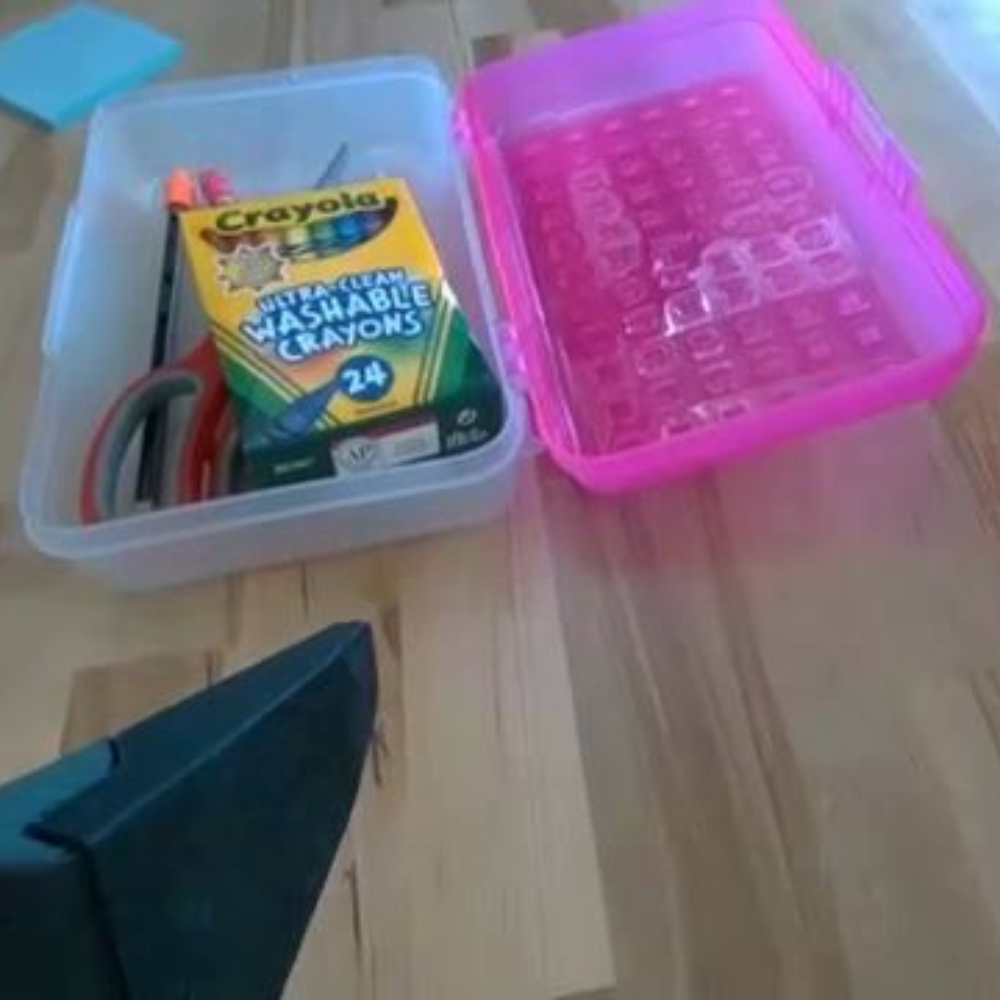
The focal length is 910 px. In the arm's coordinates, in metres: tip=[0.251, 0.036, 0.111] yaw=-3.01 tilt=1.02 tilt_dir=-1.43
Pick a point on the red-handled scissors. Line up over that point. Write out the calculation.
Red-handled scissors: pixel (187, 376)
Where the gripper would land: (691, 918)
Gap right in the picture: about -0.151 m
Gap up in the picture: about 0.150 m
Picture right, in the arm's axes = (cos(yaw), sin(yaw)) = (cos(-3.01), sin(-3.01)) = (-0.991, -0.131)
Picture up, in the arm's axes = (-sin(yaw), cos(yaw)) = (0.131, -0.991)
Move = gap right * picture right + gap up * picture up = -0.151 * (-0.991, -0.131) + 0.150 * (0.131, -0.991) = (0.169, -0.129) m
Goal = tip + move = (0.251, 0.036) + (0.169, -0.129) = (0.420, -0.093) m
Length of the move = sqrt(0.169^2 + (-0.129)^2) = 0.213 m
Lined up already (within 0.02 m)? 0.213 >= 0.02, so no
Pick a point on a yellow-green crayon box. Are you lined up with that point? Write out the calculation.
Yellow-green crayon box: pixel (354, 365)
Where the gripper would land: (691, 918)
Gap right in the picture: about -0.090 m
Gap up in the picture: about 0.134 m
Picture right, in the arm's axes = (cos(yaw), sin(yaw)) = (cos(-3.01), sin(-3.01)) = (-0.991, -0.131)
Picture up, in the arm's axes = (-sin(yaw), cos(yaw)) = (0.131, -0.991)
Move = gap right * picture right + gap up * picture up = -0.090 * (-0.991, -0.131) + 0.134 * (0.131, -0.991) = (0.107, -0.121) m
Goal = tip + move = (0.251, 0.036) + (0.107, -0.121) = (0.358, -0.085) m
Length of the move = sqrt(0.107^2 + (-0.121)^2) = 0.162 m
Lined up (within 0.02 m)? 0.162 >= 0.02, so no
